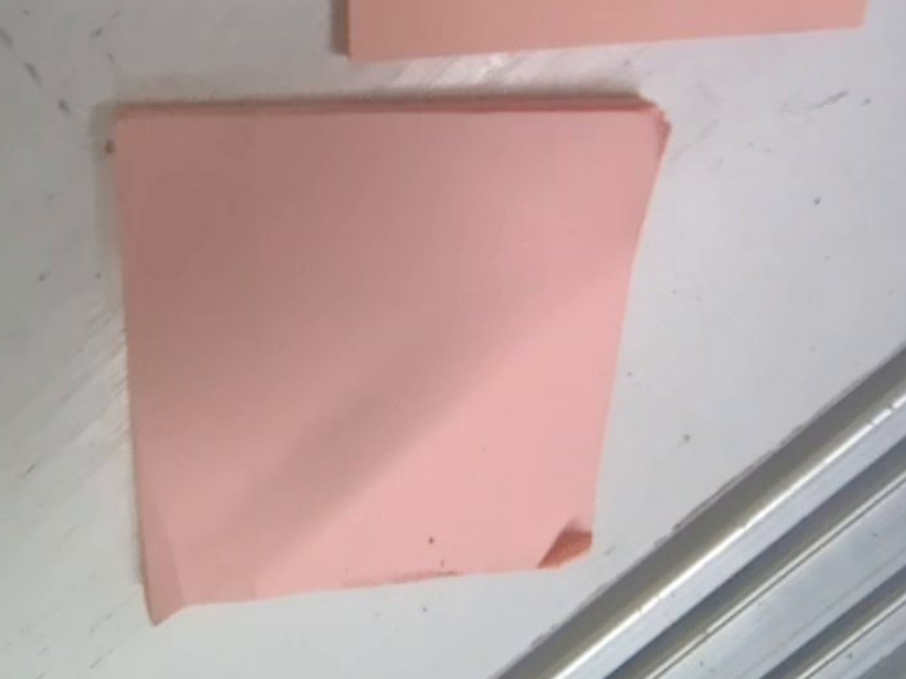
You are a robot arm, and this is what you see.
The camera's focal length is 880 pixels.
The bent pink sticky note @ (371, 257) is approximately 7.8 centimeters in width.
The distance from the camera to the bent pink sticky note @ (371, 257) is 13.1 centimeters.
